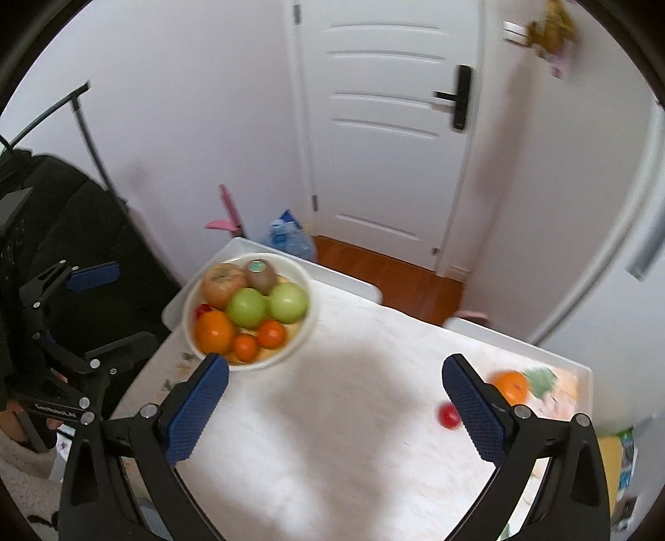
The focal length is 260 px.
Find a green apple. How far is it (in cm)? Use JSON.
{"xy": [245, 308], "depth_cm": 29.9}
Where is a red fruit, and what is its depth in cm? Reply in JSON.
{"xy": [449, 418], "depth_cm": 24.0}
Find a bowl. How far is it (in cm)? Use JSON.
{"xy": [287, 267], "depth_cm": 39.4}
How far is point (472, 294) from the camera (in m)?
1.030
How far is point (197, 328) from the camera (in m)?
0.297
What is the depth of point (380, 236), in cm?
140.6
